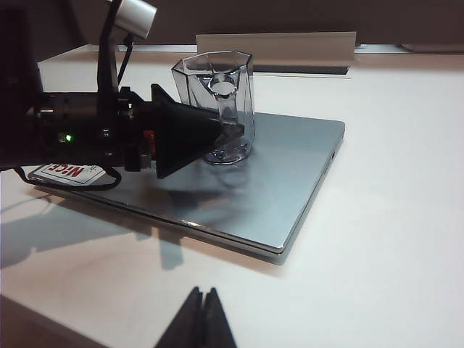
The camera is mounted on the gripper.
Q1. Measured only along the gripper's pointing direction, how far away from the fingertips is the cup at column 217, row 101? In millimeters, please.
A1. 228

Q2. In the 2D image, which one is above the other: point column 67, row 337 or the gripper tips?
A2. the gripper tips

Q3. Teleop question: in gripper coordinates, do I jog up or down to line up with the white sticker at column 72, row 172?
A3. down

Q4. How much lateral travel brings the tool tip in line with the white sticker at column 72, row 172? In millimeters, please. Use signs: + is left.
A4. 188

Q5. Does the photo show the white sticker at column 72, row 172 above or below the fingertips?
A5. above

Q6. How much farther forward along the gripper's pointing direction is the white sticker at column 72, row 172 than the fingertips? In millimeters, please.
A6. 263

